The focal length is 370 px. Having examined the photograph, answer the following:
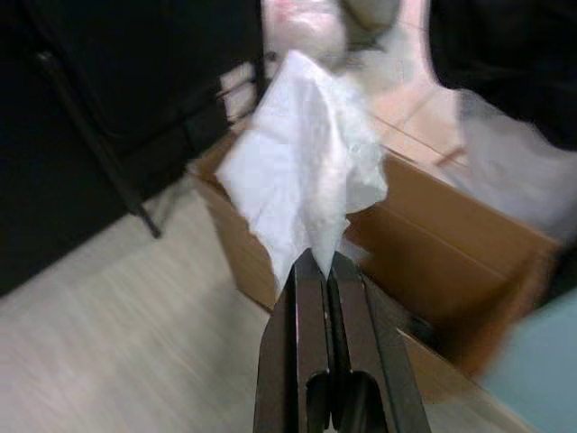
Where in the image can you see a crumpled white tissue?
(303, 180)

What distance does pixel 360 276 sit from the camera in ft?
0.27

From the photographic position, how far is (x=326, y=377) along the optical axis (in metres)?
0.07

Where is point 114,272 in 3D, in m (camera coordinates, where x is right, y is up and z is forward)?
(-0.412, -0.143, 0.860)

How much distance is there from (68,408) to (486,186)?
3.197ft

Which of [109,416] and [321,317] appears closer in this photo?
[321,317]

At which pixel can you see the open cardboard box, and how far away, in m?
(432, 239), 0.579 m

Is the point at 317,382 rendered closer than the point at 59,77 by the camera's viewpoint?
Yes

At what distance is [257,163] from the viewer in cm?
15.5

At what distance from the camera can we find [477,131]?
0.77 meters

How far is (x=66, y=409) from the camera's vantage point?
0.72 meters

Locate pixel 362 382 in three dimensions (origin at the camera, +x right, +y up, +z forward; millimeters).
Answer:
(13, -31, 65)

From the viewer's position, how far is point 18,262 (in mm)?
825

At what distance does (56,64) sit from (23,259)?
0.50 m

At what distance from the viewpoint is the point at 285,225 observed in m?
0.14

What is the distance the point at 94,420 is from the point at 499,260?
77.1 centimetres

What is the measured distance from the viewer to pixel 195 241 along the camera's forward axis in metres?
0.90

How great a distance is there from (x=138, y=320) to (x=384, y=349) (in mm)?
839

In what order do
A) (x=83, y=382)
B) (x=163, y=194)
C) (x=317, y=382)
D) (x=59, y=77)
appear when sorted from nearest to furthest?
(x=317, y=382)
(x=59, y=77)
(x=83, y=382)
(x=163, y=194)
